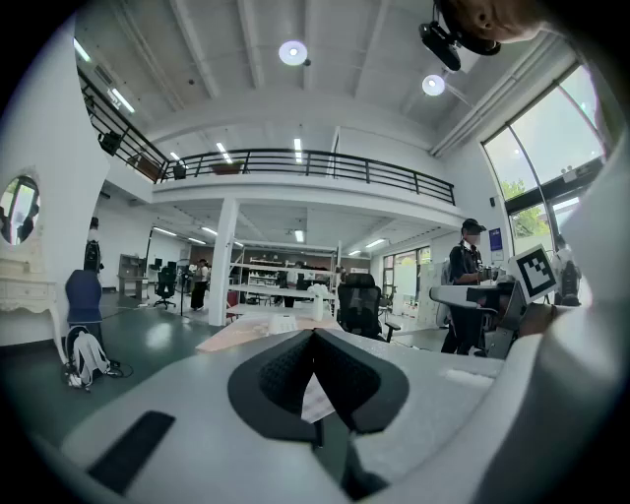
Q1. how far the distant table at column 237, row 340 from the spot at column 211, row 177
A1. Estimated: 10.2 ft.

